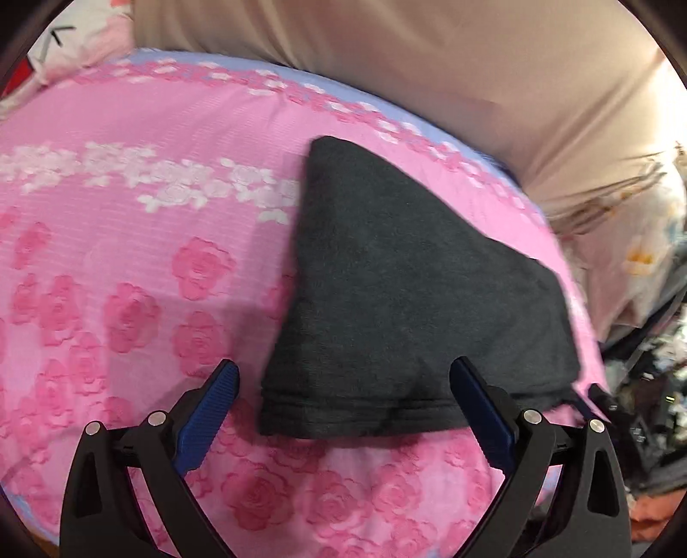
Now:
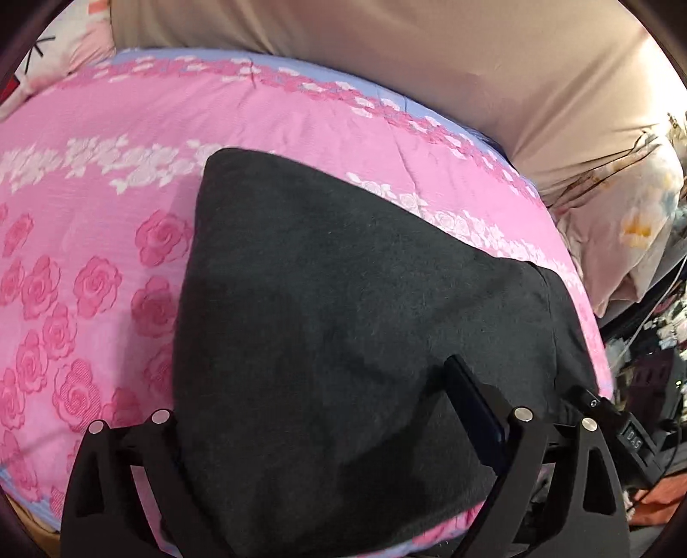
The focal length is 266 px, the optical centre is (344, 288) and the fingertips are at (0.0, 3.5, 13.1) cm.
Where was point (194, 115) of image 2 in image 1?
[224, 130]
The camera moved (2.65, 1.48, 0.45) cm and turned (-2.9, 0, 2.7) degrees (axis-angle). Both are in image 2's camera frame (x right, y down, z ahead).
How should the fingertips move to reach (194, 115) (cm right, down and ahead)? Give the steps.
In image 1: (224, 130)
Lens distortion: too large to triangulate
Depth by eye: about 18.6 cm
Right of the camera: about -14.5 cm
Down from the camera: about -16.7 cm
Offset = (right, down, depth) - fingertips = (-14.5, -16.7, 18.6) - (0.0, 3.5, 13.1) = (-14.5, -20.2, 5.5) cm
Between the fingers? no
